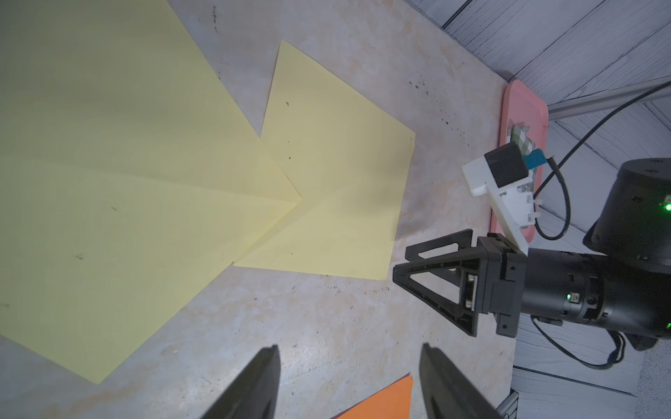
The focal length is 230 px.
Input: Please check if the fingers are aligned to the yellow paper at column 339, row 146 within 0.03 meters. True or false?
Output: False
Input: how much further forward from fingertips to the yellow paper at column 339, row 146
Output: ~195 millimeters
